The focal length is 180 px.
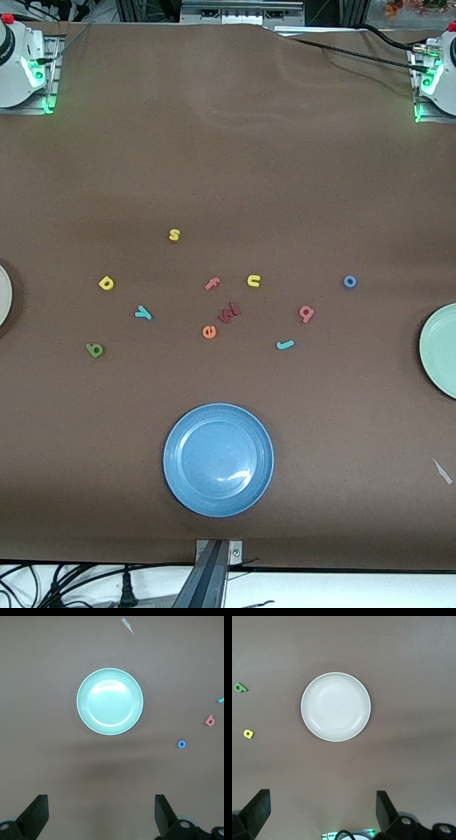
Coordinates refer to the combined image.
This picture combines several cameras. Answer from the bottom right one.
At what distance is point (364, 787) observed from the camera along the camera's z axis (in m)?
0.610

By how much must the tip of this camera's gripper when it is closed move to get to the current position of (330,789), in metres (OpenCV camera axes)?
(-0.028, 0.147, 0.445)

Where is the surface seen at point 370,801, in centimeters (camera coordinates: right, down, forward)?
(9.0, 25.2, 62.3)

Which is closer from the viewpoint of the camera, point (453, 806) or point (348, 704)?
point (348, 704)

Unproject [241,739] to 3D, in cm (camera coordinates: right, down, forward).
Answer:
(-32.0, 3.7, 55.1)

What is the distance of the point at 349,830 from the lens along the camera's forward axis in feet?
2.148

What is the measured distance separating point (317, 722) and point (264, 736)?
172 millimetres

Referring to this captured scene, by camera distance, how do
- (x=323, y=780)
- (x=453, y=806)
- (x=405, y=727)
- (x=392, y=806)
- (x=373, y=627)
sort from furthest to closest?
(x=453, y=806) → (x=323, y=780) → (x=405, y=727) → (x=373, y=627) → (x=392, y=806)

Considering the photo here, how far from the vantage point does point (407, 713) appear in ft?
1.797

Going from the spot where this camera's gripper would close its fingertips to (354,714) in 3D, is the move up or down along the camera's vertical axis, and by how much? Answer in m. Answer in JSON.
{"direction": "up", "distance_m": 0.100}

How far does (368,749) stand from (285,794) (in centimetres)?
32.2

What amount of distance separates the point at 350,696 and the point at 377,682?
0.086m

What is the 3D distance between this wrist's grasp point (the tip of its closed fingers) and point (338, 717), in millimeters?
388

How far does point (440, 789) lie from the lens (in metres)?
0.620

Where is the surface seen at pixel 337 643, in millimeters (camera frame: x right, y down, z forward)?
(-18, -231, 490)

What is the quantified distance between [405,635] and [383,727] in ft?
0.854

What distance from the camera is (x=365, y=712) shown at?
1.732ft

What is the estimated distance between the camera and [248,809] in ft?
0.374

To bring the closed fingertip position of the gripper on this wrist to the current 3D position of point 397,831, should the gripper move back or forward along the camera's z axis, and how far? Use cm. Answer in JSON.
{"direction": "back", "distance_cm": 6.7}

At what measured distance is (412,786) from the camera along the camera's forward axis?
24.17 inches

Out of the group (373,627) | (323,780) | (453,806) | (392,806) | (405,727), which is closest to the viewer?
(392,806)

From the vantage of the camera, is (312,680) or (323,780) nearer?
(312,680)

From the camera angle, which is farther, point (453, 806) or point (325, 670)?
point (453, 806)

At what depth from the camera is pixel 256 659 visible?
49.3cm

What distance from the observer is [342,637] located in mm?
487

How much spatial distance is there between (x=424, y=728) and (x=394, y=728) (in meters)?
0.092
